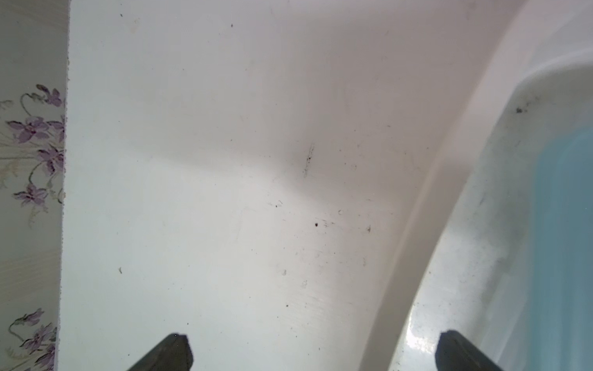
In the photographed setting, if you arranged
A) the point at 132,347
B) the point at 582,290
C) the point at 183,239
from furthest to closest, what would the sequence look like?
the point at 132,347 → the point at 183,239 → the point at 582,290

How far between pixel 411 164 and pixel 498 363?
0.380 feet

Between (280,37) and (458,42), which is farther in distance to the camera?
(280,37)

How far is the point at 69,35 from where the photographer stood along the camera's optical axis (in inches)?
7.90

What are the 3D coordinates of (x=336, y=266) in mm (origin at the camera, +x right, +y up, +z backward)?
(25, -47, -159)

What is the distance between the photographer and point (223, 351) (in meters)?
0.189

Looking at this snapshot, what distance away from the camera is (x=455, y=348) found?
0.079m

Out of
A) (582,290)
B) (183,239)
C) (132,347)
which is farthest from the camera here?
(132,347)

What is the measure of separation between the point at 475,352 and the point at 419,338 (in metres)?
0.086

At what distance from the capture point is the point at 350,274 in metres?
0.157

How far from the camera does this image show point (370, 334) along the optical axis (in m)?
0.156

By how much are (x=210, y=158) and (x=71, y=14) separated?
13.9 centimetres

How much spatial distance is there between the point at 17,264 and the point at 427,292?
35.0cm

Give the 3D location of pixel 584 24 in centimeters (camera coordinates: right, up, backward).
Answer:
(13.3, 7.0, -11.4)

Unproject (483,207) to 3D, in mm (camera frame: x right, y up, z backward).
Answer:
(99, -11, -133)

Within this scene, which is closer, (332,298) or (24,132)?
(332,298)

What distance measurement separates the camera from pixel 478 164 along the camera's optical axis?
0.432 ft

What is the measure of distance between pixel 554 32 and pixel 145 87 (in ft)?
0.764

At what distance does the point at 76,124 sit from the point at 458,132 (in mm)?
257

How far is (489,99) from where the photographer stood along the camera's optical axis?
0.128 meters

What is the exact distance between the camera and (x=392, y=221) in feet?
0.482

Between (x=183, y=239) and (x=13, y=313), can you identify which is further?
(x=13, y=313)

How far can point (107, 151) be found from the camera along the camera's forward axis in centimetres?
20.1
